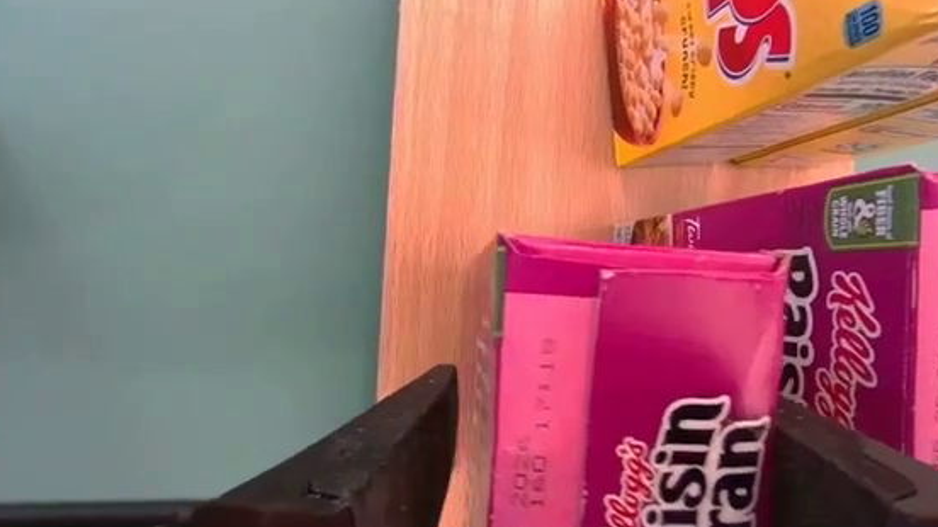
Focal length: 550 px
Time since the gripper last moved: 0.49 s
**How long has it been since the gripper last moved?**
It has been 0.49 s since the gripper last moved.

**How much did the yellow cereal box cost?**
I can't tell the price of the yellow cereal box from this photo.

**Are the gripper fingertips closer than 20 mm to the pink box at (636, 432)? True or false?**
false

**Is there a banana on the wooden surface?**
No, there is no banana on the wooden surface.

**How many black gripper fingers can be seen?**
Two black gripper fingers can be seen.

